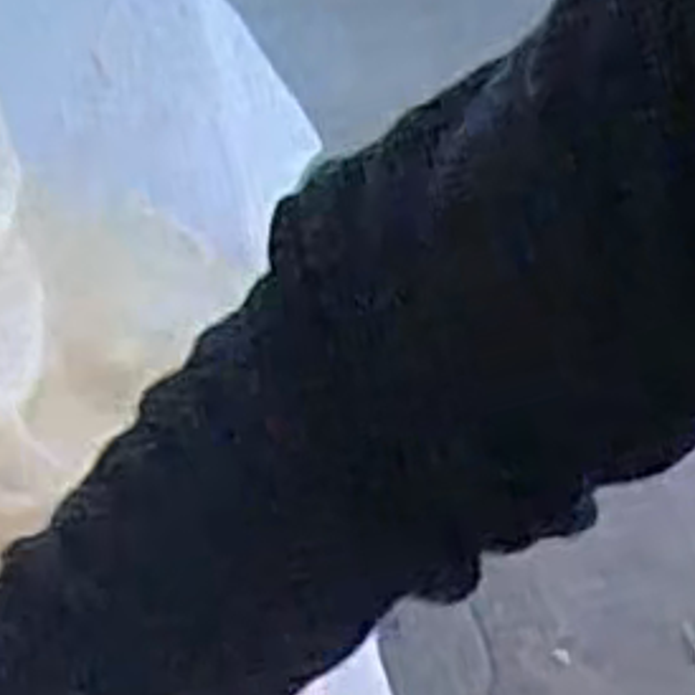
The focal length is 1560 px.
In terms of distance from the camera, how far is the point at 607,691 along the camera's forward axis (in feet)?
5.044

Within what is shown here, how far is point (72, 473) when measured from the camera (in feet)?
2.336

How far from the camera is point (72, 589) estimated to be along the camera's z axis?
41.2 cm

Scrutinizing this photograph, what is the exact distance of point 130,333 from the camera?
30.41 inches

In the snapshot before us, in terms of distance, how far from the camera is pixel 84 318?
76.6 cm

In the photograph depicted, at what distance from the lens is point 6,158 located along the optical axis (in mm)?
924
